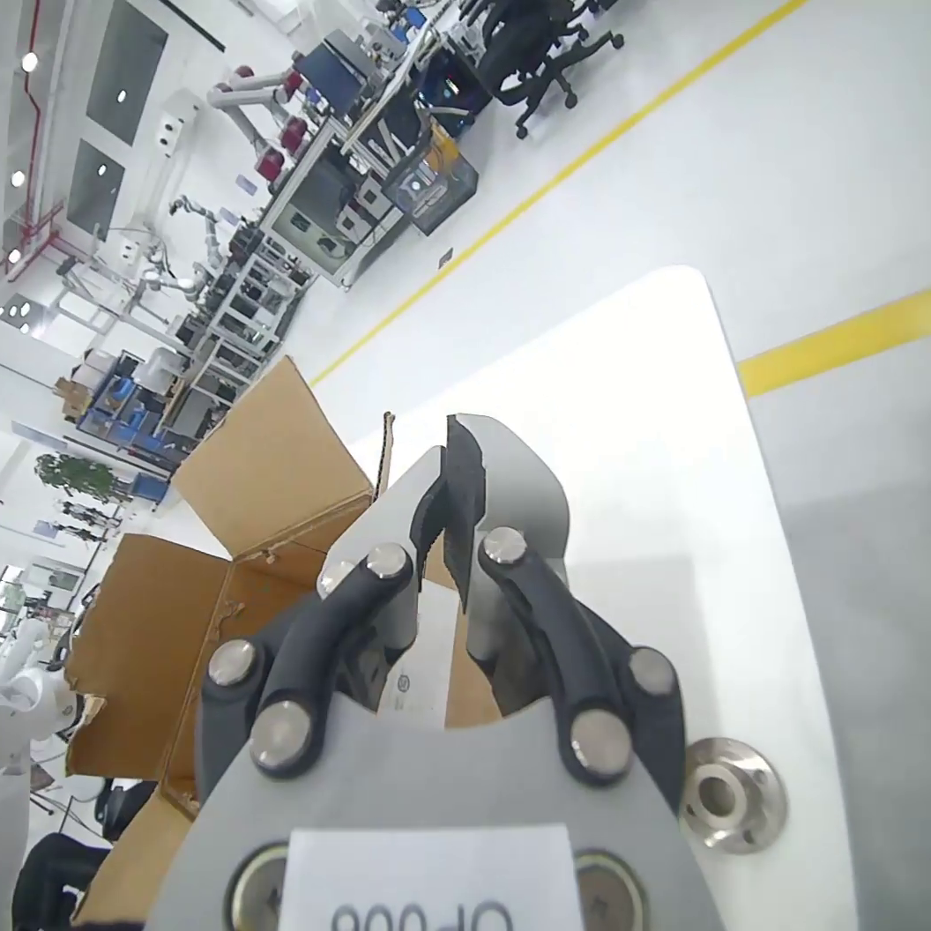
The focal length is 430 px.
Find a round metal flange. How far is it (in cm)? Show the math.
Location: (735, 803)
Edges: (730, 853), (740, 742)
Apparent size = sqrt((740 - 730)^2 + (853 - 742)^2) = 111 px
True size ≈ 5.7 cm
Depth = focal length * true size / apparent size = 430 * 5.7 / 111 = 22.1 cm
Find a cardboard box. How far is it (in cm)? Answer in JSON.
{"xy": [273, 483], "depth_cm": 38.4}
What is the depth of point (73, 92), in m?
5.241
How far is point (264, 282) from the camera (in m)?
5.264
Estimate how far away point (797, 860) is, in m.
0.181
